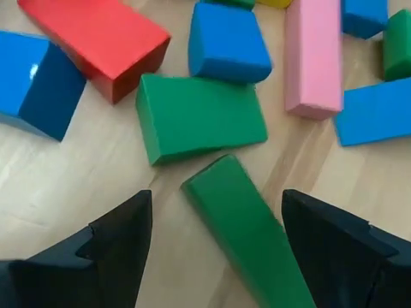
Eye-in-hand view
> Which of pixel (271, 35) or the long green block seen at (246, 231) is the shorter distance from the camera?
The long green block seen at (246, 231)
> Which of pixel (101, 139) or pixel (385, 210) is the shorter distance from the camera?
Pixel (101, 139)
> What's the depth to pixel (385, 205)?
15.0 cm
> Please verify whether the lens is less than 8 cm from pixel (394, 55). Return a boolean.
False
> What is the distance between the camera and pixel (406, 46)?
15.2 cm
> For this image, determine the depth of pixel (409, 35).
15.2 cm
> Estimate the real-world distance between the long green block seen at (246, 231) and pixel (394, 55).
13.0 cm
